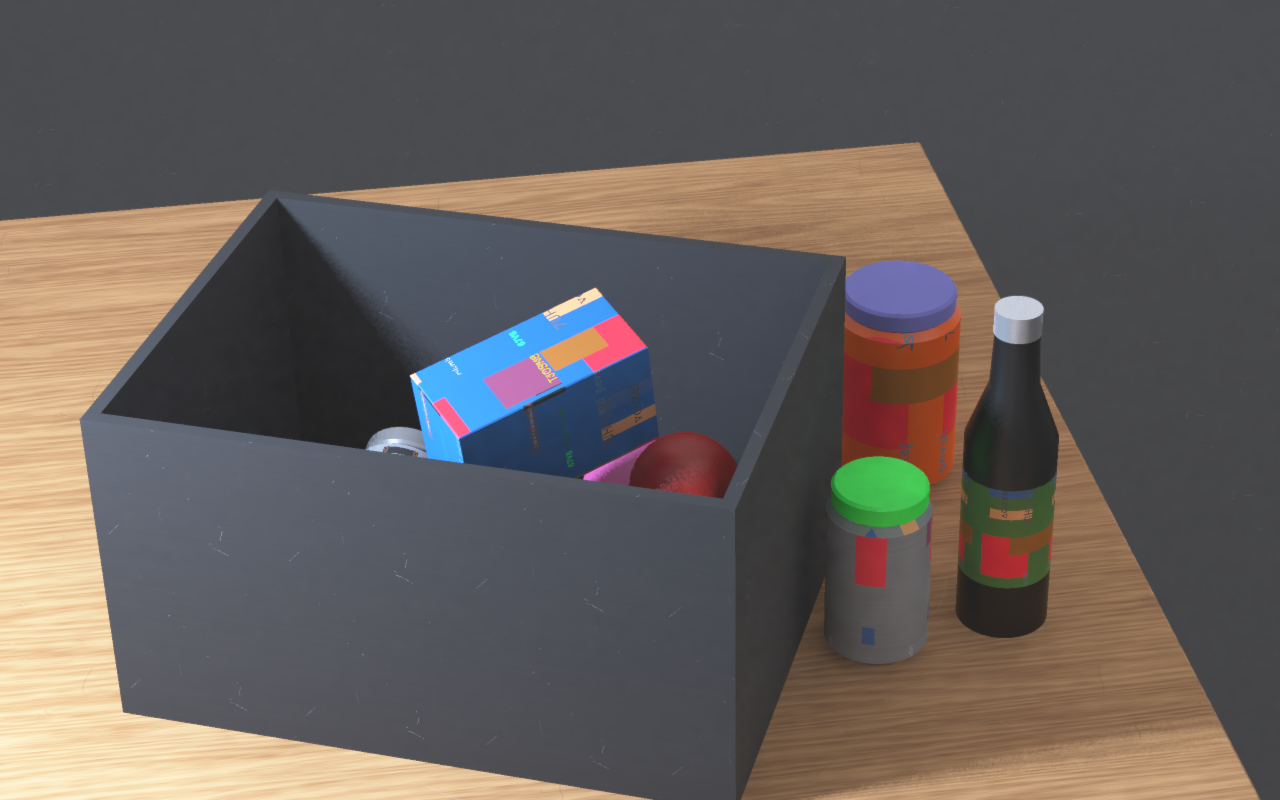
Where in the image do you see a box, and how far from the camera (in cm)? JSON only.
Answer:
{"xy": [543, 394], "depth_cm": 165.2}

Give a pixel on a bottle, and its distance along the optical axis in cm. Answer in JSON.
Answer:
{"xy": [1008, 485], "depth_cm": 176.7}

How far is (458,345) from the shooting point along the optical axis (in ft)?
6.311

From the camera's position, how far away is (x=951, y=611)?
1.856 meters

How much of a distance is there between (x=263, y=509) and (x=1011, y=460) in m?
0.466

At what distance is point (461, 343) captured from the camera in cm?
192.2

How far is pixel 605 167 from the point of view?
4.063m

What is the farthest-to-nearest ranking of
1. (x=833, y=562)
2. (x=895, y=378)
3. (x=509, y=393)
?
(x=895, y=378)
(x=833, y=562)
(x=509, y=393)

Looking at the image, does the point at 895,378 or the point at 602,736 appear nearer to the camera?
the point at 602,736

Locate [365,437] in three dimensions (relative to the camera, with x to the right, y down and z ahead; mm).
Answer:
(-194, 27, 1987)

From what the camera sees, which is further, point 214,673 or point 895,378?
point 895,378

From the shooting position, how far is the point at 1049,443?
1764mm

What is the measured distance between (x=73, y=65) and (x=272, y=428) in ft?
8.480

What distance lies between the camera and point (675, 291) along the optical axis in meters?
1.854

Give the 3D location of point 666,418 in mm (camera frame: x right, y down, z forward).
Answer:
(18, 13, 1908)

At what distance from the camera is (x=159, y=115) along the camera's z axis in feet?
13.900

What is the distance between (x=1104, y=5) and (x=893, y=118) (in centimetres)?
54.0

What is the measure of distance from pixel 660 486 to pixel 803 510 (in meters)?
0.106

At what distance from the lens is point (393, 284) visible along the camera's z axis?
1.912 meters
